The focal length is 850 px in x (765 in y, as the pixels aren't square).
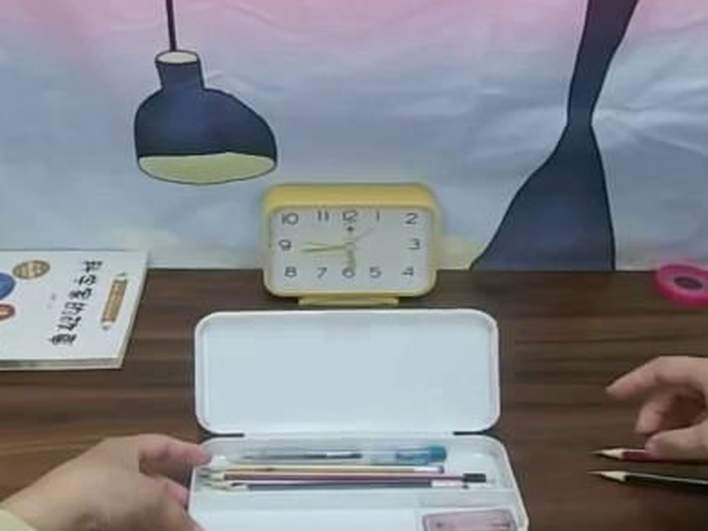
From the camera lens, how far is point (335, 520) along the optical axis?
0.507 m

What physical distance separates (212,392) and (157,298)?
203 mm

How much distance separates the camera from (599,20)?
1.961 feet

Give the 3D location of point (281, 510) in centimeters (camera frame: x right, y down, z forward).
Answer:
(-4.4, 16.3, 51.2)

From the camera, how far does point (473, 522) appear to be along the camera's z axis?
0.519 m

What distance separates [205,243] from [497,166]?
0.266 metres

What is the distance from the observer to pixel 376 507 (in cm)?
52.0

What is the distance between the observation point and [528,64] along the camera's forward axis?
61.6 centimetres

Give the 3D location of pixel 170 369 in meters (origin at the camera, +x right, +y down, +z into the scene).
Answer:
(-0.143, 0.090, 0.649)

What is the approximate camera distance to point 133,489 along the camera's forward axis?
44.2cm

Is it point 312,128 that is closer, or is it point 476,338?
point 476,338

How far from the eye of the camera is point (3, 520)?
0.387m

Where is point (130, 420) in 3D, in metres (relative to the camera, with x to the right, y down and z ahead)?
(-0.161, 0.124, 0.600)

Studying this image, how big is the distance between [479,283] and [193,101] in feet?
1.014

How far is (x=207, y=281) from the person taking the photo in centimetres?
76.7

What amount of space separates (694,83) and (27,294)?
55.6 cm

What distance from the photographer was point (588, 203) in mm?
720

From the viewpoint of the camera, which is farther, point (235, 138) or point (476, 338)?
point (235, 138)

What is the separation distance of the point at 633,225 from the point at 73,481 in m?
0.517

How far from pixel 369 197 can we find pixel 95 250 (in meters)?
0.264

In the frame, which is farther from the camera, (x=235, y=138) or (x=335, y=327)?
(x=235, y=138)
